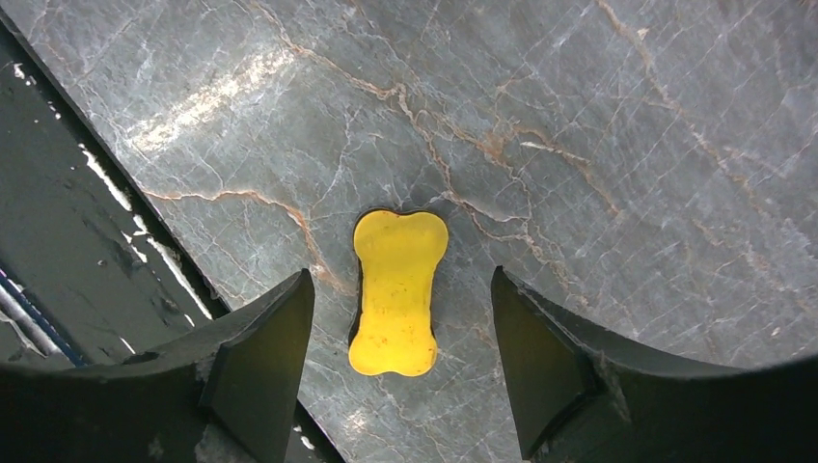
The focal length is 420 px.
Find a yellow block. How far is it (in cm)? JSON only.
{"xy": [398, 241], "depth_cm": 16.4}
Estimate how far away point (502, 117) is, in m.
0.175
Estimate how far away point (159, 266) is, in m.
0.176
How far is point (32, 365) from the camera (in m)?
0.176
